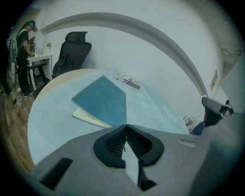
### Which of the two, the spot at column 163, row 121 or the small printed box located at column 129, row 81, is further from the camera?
small printed box located at column 129, row 81

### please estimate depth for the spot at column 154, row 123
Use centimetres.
23.1

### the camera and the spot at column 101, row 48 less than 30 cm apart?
No.

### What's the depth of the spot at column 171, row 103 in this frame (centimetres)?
106.6

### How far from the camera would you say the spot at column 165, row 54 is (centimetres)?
63.1

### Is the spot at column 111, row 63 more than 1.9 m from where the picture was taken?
No.

